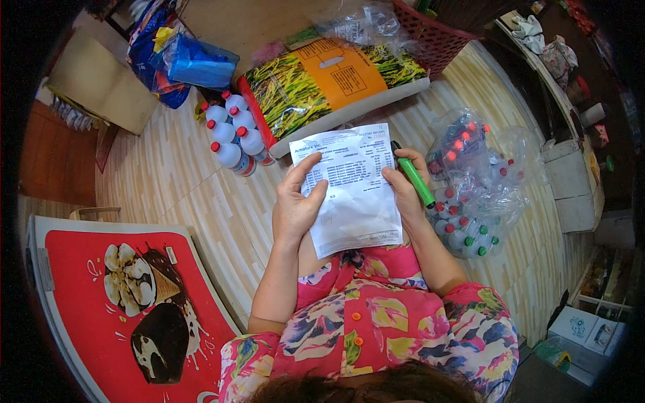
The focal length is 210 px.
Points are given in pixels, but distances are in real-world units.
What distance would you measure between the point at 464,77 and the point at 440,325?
1.177 meters

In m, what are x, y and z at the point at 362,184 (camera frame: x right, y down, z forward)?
(0.047, -0.027, 0.344)

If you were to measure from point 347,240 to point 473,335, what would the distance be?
269mm

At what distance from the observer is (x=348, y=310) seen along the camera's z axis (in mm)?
271

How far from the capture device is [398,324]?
235 millimetres

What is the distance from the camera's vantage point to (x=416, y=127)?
78.3 cm

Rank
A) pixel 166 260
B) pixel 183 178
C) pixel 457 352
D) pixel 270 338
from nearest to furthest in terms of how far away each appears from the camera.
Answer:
1. pixel 457 352
2. pixel 270 338
3. pixel 166 260
4. pixel 183 178

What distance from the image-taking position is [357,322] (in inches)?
9.96

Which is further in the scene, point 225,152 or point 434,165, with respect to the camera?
point 434,165

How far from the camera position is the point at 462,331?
185 millimetres

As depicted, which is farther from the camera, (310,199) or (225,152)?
(225,152)

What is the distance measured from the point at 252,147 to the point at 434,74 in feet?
2.732

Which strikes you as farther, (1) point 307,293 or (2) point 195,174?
(2) point 195,174

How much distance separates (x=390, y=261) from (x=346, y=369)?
0.228m

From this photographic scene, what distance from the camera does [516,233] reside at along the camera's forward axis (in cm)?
72.4

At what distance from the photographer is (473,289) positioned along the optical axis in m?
0.257

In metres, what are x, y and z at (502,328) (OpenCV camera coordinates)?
(0.213, 0.163, 0.154)

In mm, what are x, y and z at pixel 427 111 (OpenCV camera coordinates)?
(425, -402, 800)

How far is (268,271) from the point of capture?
32.5cm

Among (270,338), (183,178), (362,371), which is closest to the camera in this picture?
(362,371)

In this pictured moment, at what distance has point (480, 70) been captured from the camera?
2.681 feet

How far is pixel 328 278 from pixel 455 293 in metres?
0.241

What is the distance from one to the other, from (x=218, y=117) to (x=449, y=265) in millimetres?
824
